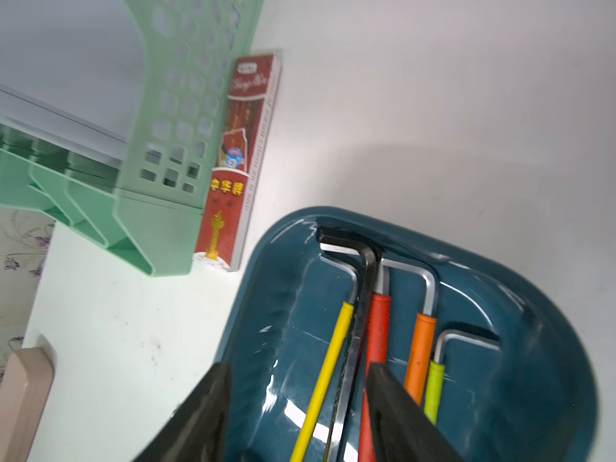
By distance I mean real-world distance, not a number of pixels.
The segment joining the spot at pixel (487, 116) and the spot at pixel (216, 243) has a length of 9.1 inches.
The spot at pixel (90, 72) lies at roughly 8.0 inches from the camera.
Looking at the spot at pixel (7, 151) and the spot at pixel (580, 118), the camera sits closer to the spot at pixel (580, 118).
By my estimate, the spot at pixel (278, 51) is 10.1 inches from the camera.
The estimated distance from the spot at pixel (384, 91) to the spot at pixel (90, 72) is 9.5 inches.
Of the two, the spot at pixel (487, 116) and the spot at pixel (216, 243), the farther is the spot at pixel (216, 243).
The spot at pixel (384, 91) appears at a camera distance of 8.3 inches.
